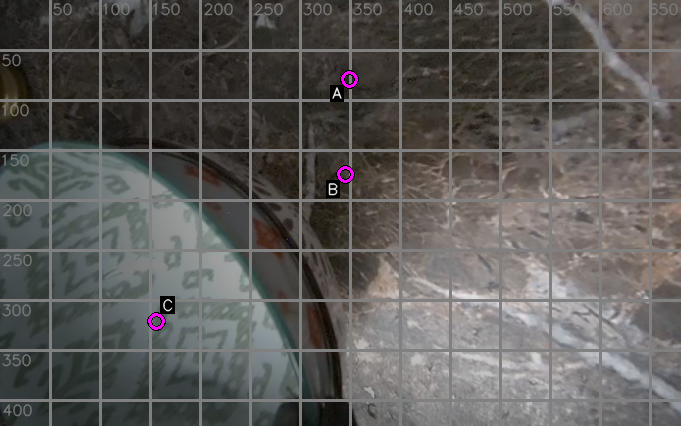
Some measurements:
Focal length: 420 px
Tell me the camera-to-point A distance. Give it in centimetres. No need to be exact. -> around 15 cm
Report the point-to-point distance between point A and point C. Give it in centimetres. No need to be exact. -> around 11 cm
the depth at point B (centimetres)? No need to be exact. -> around 16 cm
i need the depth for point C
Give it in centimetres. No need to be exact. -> around 15 cm
